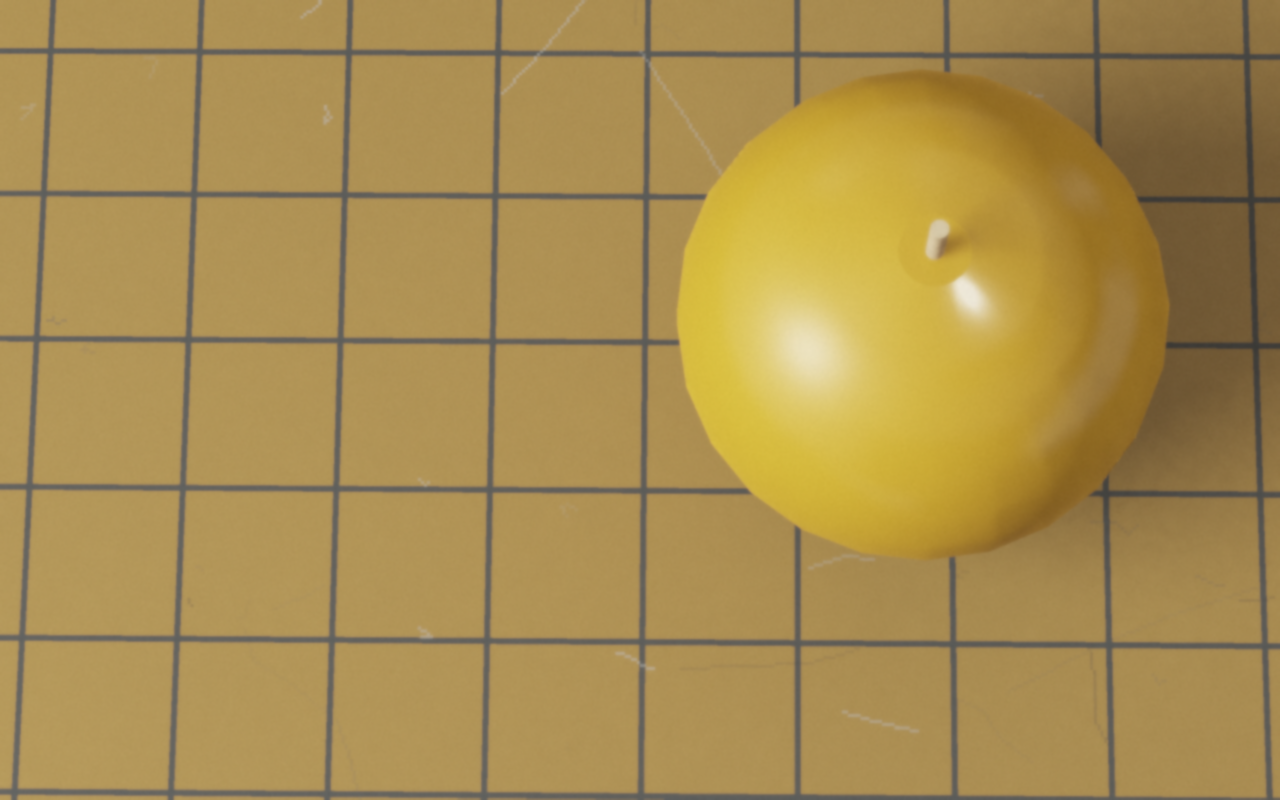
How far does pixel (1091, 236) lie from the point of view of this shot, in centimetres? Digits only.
54.4
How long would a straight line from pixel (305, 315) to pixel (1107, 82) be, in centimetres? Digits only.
12.8
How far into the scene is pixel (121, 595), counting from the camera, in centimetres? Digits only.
59.3
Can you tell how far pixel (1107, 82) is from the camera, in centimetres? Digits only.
61.1
